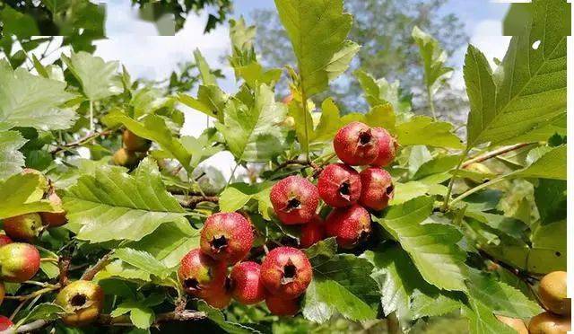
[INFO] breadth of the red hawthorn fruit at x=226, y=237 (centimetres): 2.2
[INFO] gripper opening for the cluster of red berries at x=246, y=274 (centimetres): 5.1
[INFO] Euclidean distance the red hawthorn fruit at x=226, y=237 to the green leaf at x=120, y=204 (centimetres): 6.4
